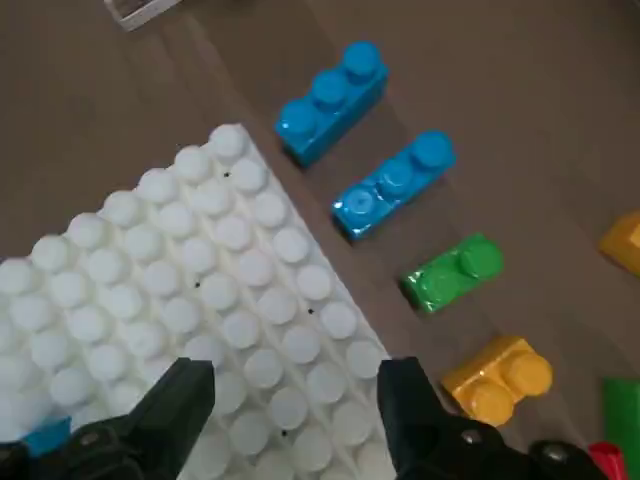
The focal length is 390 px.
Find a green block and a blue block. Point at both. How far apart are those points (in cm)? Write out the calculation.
Green block: pixel (472, 262), depth ≈ 25.4 cm
Blue block: pixel (314, 120), depth ≈ 27.6 cm
Difference across the image ≈ 14.5 cm
Depth difference = 27.6 − 25.4 = 2.2 cm
Straight-line distance = √(difference across the image² + depth difference²) = √(14.5² + 2.2²) = 14.7 cm
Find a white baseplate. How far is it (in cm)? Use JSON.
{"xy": [198, 264], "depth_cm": 28.2}
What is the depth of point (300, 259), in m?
0.277
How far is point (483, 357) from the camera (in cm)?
28.2
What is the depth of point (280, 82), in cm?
33.7
